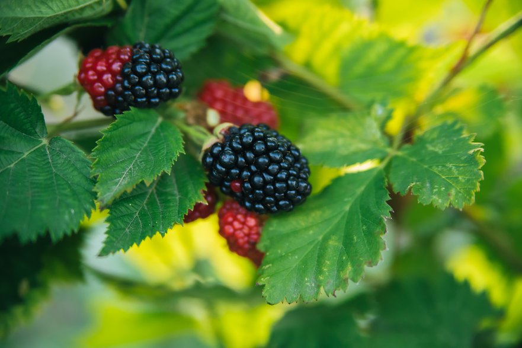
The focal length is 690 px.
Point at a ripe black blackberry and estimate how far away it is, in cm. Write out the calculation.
Location: (259, 169)
Endpoints: (210, 147), (310, 191)
Size in the image = sqrt((310 - 210)**2 + (191 - 147)**2) = 109 px
Physical size ~ 2.5 cm
Distance from the camera = focal length * physical size / size in the image = 690 * 2.5 / 109 = 15.8 cm
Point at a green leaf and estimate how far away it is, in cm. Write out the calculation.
Location: (326, 239)
Endpoints: (264, 294), (385, 184)
Size in the image = sqrt((385 - 264)**2 + (294 - 184)**2) = 164 px
Physical size ~ 3.8 cm
Distance from the camera = focal length * physical size / size in the image = 690 * 3.8 / 164 = 16.0 cm
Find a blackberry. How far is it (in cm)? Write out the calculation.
Location: (130, 77)
Endpoints: (79, 81), (182, 73)
Size in the image = sqrt((182 - 79)**2 + (81 - 73)**2) = 103 px
Physical size ~ 2.4 cm
Distance from the camera = focal length * physical size / size in the image = 690 * 2.4 / 103 = 16.1 cm
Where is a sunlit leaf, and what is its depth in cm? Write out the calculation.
Location: (154, 206)
Endpoints: (101, 252), (201, 169)
Size in the image = sqrt((201 - 101)**2 + (252 - 169)**2) = 130 px
Physical size ~ 2.9 cm
Distance from the camera = focal length * physical size / size in the image = 690 * 2.9 / 130 = 15.4 cm
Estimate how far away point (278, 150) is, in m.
0.158
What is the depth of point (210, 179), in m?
0.160
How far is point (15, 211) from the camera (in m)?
0.143
